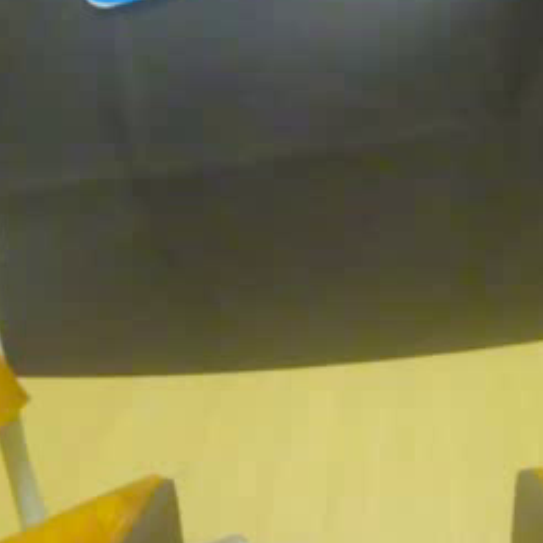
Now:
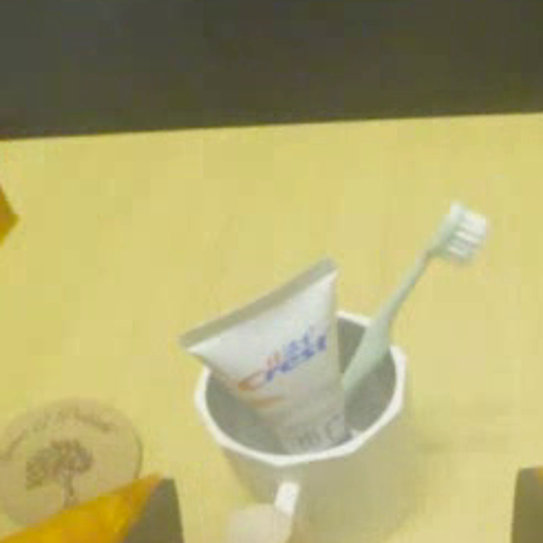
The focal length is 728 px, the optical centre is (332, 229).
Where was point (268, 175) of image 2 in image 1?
[219, 422]
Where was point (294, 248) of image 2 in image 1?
[243, 497]
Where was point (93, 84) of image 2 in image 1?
[53, 323]
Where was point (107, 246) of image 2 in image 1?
[62, 490]
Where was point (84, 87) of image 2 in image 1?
[45, 325]
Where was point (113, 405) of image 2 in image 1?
out of view
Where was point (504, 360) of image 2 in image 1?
out of view
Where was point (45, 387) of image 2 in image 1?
out of view
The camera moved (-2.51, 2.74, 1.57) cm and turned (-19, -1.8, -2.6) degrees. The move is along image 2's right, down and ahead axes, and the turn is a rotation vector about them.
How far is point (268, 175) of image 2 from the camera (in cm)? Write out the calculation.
In image 1: (219, 422)
Lens distortion: too large to triangulate
Depth ≈ 55.5 cm
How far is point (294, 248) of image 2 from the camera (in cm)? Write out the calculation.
In image 1: (243, 497)
Lens distortion: too large to triangulate
Depth ≈ 47.0 cm
